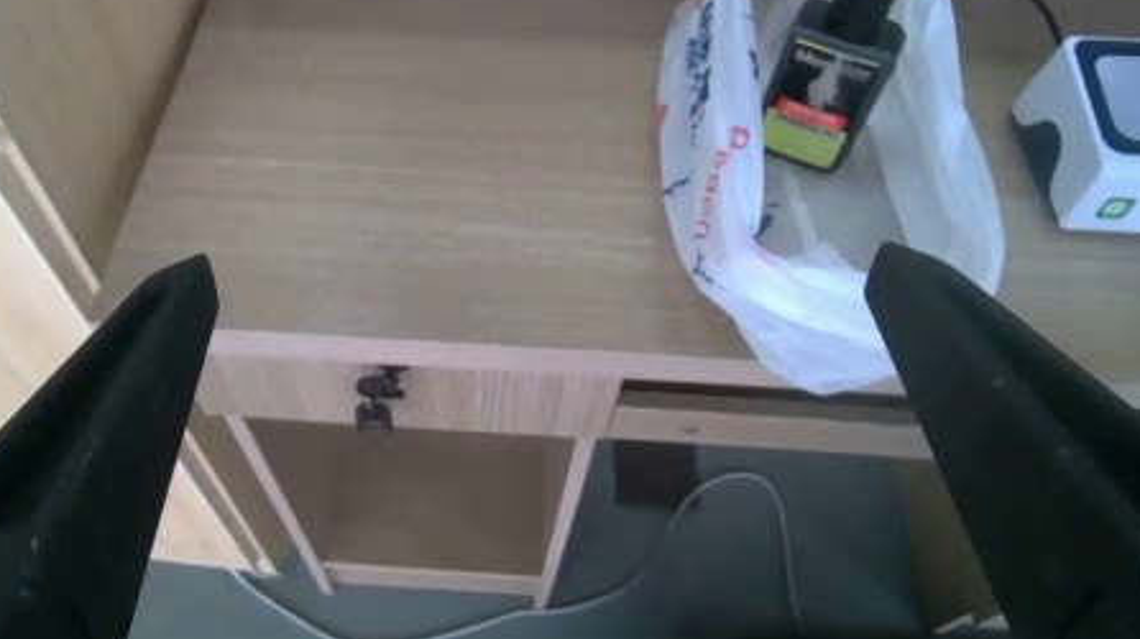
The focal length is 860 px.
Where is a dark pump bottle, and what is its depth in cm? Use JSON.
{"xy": [844, 44], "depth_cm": 48.2}
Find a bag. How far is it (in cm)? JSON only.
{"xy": [780, 226], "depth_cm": 53.3}
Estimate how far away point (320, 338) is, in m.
0.484
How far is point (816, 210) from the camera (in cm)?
53.9
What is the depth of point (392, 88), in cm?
59.8
